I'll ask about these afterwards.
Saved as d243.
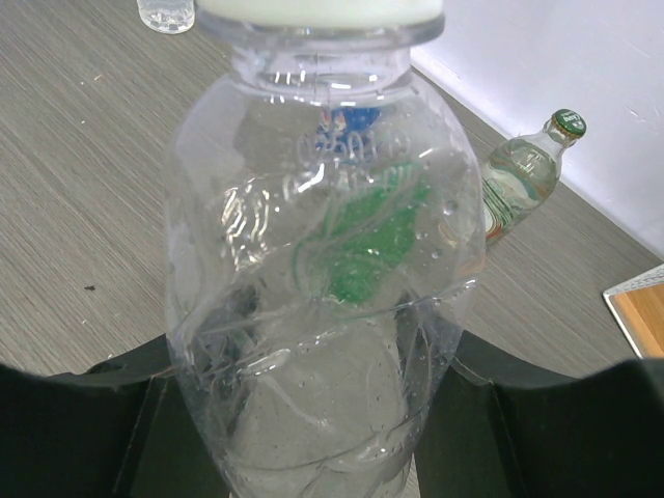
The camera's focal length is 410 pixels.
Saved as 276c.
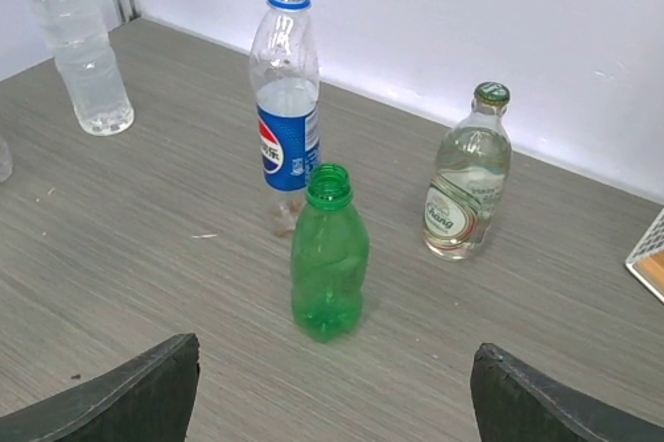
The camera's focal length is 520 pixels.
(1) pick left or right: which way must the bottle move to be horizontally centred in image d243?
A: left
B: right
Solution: A: left
